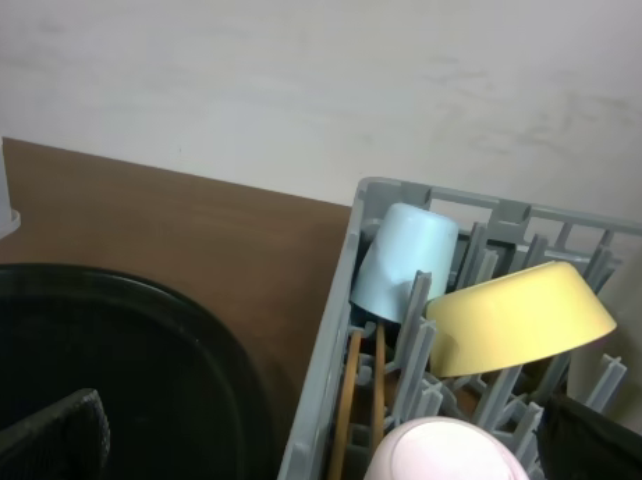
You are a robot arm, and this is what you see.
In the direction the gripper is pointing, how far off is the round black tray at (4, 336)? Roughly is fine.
8 inches

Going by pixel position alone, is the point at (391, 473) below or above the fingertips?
Below

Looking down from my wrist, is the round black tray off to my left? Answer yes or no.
Yes

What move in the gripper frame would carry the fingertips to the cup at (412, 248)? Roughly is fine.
3 inches right; 3 inches down; 9 inches forward

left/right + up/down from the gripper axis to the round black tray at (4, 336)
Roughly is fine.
9 inches left; 5 inches down

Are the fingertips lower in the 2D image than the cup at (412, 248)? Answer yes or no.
Yes

